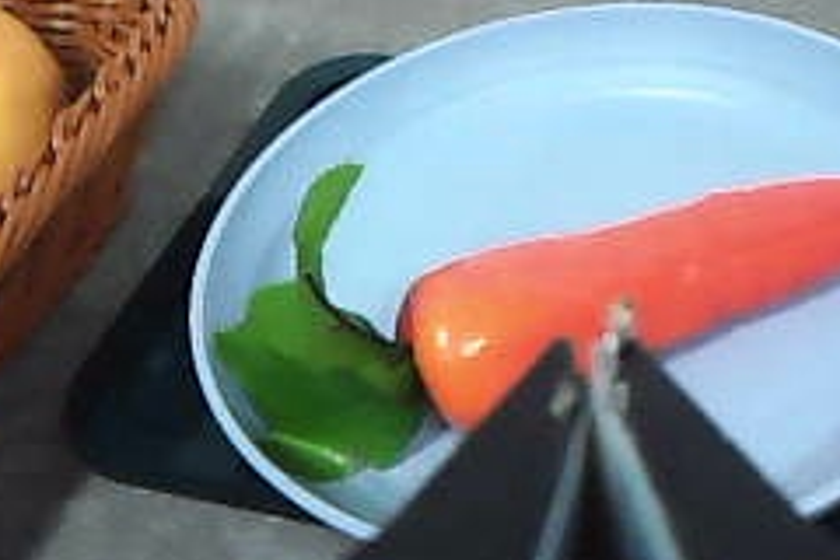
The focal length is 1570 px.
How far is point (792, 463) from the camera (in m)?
0.350
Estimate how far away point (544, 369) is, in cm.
12.1
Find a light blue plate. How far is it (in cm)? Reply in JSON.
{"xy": [600, 113], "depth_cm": 45.3}
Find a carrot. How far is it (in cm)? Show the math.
Location: (698, 264)
Edge pixels: (648, 214), (695, 334)
Apparent size = sqrt((695 - 648)**2 + (334 - 214)**2) = 129 px
True size ~ 3.0 cm
Depth = focal length * true size / apparent size = 1570 * 3.0 / 129 = 36.5 cm
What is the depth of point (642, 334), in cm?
36.6
